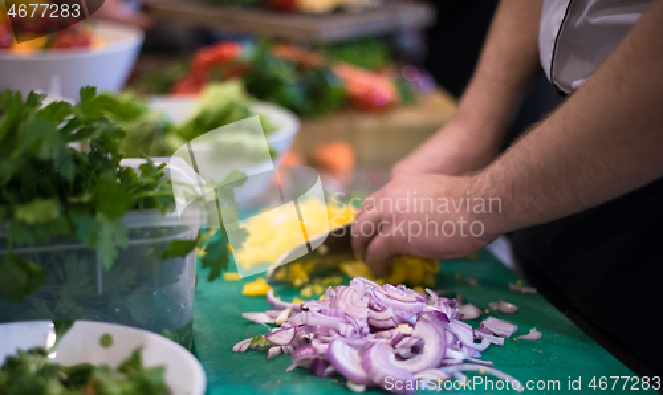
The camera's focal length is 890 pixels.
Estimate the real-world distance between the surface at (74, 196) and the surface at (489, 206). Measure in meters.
About 0.341 m.
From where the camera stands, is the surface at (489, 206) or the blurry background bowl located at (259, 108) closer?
The surface at (489, 206).
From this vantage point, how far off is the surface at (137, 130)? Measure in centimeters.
About 108.5 cm.
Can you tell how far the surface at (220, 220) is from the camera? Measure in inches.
About 27.9 in.
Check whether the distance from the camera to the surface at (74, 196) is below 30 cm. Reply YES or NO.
NO.
